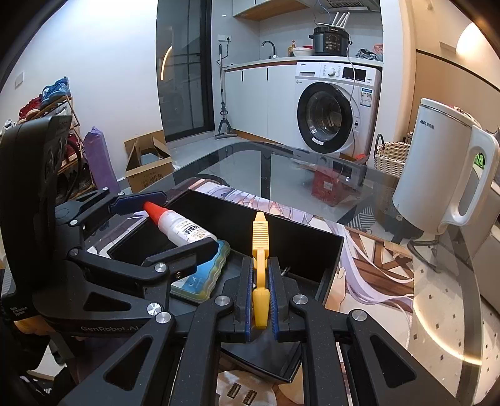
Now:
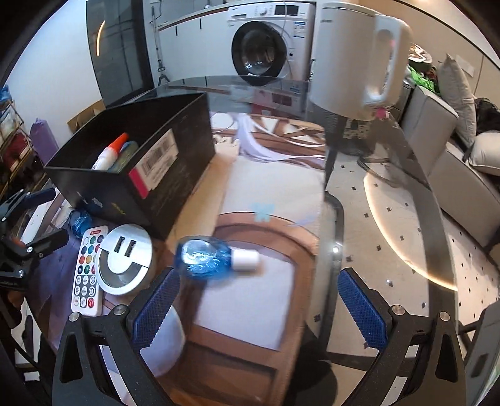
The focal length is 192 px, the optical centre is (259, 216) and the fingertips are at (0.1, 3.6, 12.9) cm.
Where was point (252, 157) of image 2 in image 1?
[358, 297]
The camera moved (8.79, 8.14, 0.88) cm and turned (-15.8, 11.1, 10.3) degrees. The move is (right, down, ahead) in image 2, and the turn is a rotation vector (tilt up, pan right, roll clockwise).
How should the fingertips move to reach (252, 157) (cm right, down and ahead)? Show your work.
In image 1: (358, 297)
Lens distortion: too large to triangulate
Estimated depth ≈ 20.1 cm
Right of the camera = (x - centre x) × depth / focal length = (252 - 259) × 20.1 / 192 = -0.7 cm
Down from the camera = (y - centre y) × depth / focal length = (157 - 216) × 20.1 / 192 = -6.2 cm
From the fingertips = (right, down, depth) - fingertips = (-0.7, -6.2, 20.1) - (0.1, 3.6, 12.9) = (-0.8, -9.8, 7.2) cm
If I closed now, would that point be between the fingertips? no
